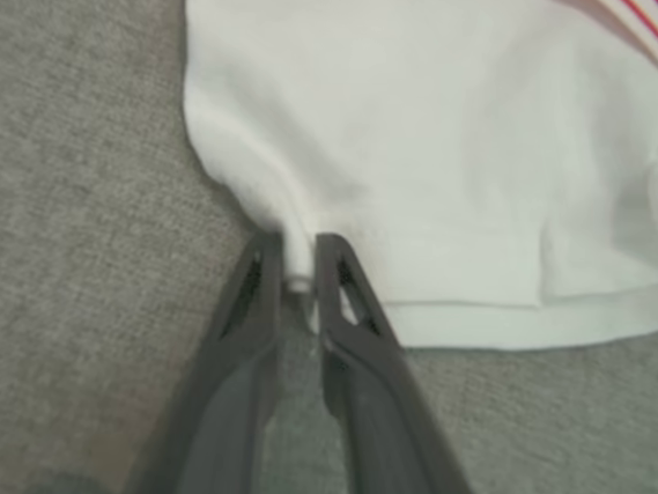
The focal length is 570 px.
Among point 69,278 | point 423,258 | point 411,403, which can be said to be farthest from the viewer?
point 423,258

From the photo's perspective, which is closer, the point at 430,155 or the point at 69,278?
the point at 69,278

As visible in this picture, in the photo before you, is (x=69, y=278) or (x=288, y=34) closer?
(x=69, y=278)

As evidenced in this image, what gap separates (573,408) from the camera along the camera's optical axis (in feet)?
0.401

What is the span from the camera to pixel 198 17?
0.362 ft

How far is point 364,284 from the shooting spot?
0.302 feet

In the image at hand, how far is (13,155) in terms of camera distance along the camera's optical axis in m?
0.094

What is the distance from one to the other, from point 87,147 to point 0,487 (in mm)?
56

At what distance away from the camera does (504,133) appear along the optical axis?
5.03 inches

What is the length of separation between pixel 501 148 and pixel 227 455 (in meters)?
0.092

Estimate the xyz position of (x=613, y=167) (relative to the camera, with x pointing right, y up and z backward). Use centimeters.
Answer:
(6.5, 1.8, -12.9)

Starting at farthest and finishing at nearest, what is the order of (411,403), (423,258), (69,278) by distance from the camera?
(423,258) → (69,278) → (411,403)

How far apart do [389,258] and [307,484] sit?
43mm

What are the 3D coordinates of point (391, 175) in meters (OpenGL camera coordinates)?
(0.013, 0.015, -0.116)

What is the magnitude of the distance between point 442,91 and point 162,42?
0.202ft

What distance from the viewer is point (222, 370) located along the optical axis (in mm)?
73

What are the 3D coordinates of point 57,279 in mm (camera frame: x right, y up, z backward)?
(-44, -5, -91)

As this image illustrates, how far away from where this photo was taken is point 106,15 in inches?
4.21

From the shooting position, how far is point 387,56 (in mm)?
125

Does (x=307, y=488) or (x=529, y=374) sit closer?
(x=307, y=488)

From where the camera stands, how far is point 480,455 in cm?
11.2

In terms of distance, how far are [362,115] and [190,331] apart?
5.6 centimetres

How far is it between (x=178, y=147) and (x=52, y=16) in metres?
0.035
